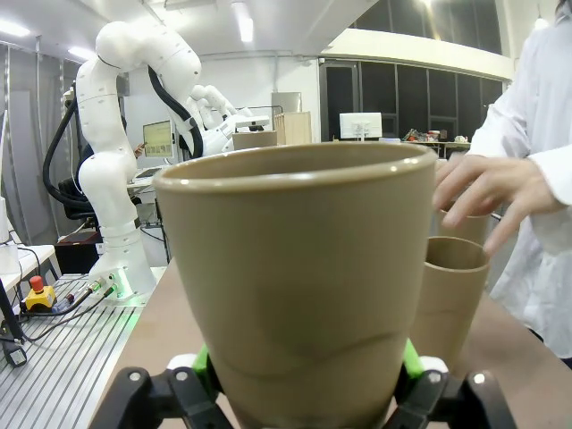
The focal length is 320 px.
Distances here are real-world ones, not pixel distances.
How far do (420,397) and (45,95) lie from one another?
5205 mm

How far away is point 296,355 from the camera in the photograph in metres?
0.073

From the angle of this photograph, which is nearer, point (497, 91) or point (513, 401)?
point (513, 401)

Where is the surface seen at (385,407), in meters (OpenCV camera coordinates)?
(0.034, 0.063, 0.094)

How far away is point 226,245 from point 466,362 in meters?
0.406

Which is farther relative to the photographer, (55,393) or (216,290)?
(55,393)

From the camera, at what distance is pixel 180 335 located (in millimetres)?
440

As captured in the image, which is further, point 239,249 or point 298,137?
point 298,137

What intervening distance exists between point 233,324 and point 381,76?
6.525 metres

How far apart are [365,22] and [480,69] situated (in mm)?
2543

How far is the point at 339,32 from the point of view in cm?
431.3

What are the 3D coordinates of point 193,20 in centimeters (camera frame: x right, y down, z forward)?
(-121.3, -267.2, 347.1)

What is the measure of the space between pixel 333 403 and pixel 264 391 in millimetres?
20

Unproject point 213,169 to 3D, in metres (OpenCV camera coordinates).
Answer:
(-0.025, -0.019, 0.108)

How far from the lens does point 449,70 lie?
541.5cm

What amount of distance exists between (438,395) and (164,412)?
88mm

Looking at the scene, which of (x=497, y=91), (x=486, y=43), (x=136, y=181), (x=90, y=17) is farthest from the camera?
(x=497, y=91)

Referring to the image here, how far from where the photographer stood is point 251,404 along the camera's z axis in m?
0.087

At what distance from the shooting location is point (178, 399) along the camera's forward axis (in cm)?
8.3

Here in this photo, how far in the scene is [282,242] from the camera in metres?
0.061

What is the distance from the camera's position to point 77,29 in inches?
108.74

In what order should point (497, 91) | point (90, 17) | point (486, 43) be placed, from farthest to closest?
1. point (497, 91)
2. point (486, 43)
3. point (90, 17)

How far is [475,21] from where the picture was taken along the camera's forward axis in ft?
14.957
